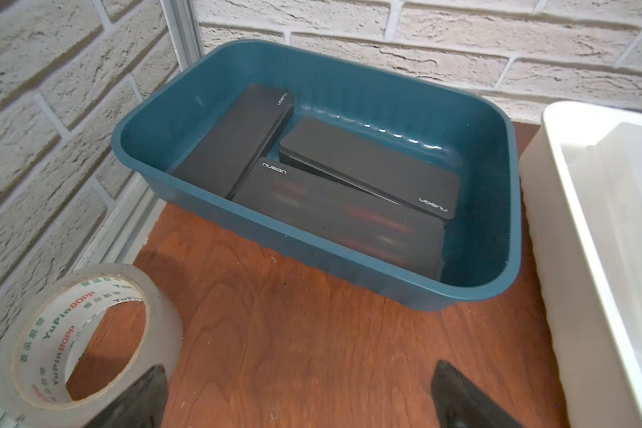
(1) sideways move needed to align with the white storage box near <546, 242>, in cm?
Solution: 22.6 to the right
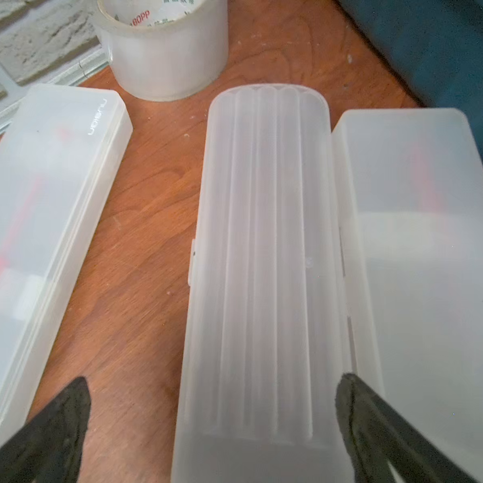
(2) sideways move needed to align with the ribbed frosted pencil case near <265, 258>, in cm?
Solution: 2.5 to the right
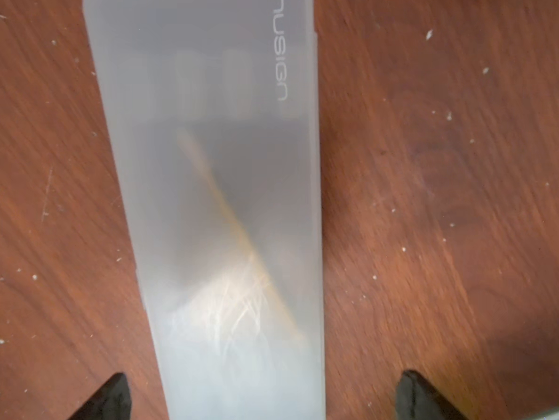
(3) sideways move needed to align with the frosted case near <221, 226>, in cm?
Solution: 1.8 to the left
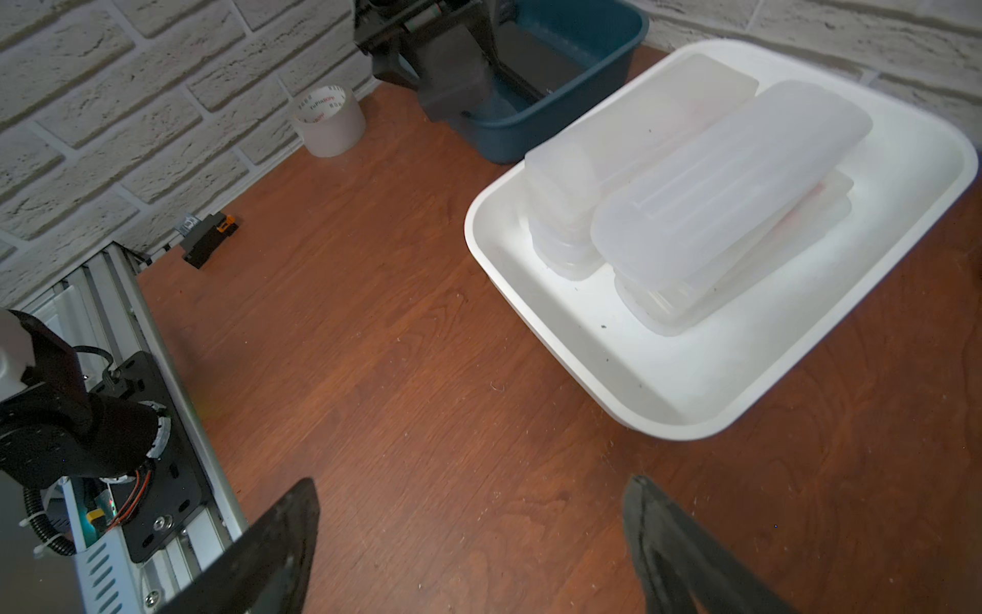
(4) sideways move needed to align with the frosted white pencil cases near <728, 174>, in cm?
Solution: 19.0 to the right
